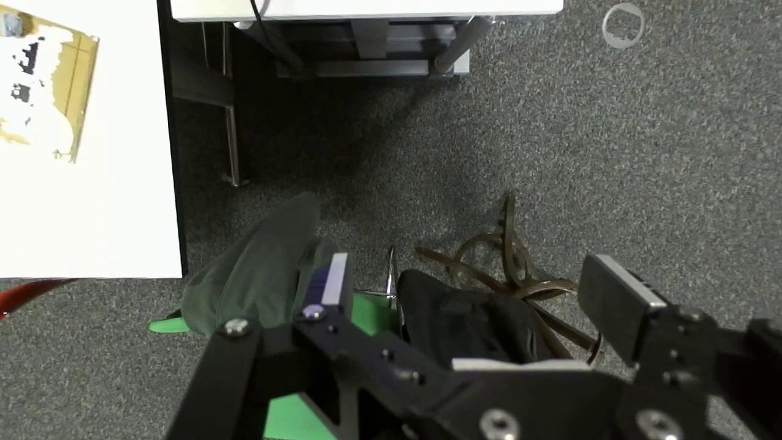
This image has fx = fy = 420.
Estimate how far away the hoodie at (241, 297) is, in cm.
78.4
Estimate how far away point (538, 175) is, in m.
1.456
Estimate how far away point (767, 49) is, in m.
1.385
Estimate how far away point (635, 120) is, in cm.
142.4
